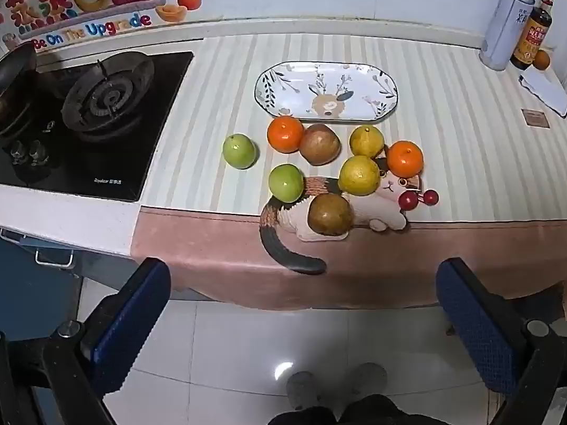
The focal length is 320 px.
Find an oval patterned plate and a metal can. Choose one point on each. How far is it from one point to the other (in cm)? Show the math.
Oval patterned plate: at (310, 91), depth ~ 63.2 cm
Metal can: at (514, 8), depth ~ 52.7 cm
Difference across the image ~ 48.5 cm
Depth difference = 63.2 - 52.7 = 10.5 cm
Total distance = sqrt(difference across the image**2 + depth difference**2) = sqrt(48.5**2 + 10.5**2) = 49.6 cm
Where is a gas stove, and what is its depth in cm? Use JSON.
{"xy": [94, 148], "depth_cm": 58.2}
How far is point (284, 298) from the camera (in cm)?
52.8
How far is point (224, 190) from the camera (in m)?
0.530
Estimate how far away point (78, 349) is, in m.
0.061
